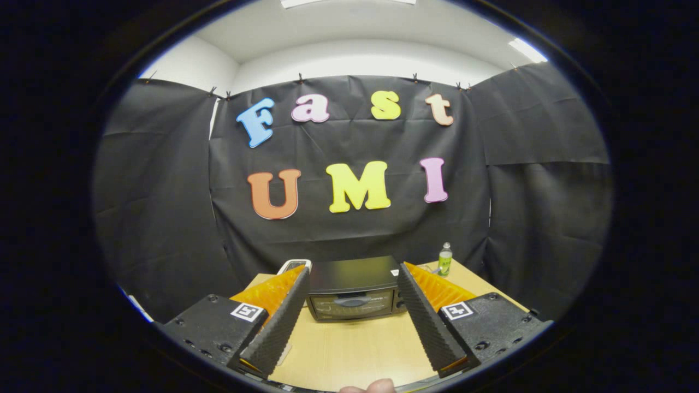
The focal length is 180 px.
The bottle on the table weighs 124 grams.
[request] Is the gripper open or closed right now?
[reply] It's open.
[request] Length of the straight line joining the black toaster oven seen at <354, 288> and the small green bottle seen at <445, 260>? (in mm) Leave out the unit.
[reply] 459
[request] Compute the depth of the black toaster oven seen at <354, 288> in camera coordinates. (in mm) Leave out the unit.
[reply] 459
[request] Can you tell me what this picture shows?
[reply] A fisheye view past an open two-fingered gripper shows a black oven-like appliance on a light wooden table, with colourful letters spelling "Fast UMI" on a black curtain behind it.
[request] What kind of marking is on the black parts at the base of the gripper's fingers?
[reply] Each one has a square black-and-white marker on it.
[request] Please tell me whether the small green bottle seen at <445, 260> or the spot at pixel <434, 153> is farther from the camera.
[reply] spot at pixel <434, 153>
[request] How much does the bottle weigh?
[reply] 124 grams
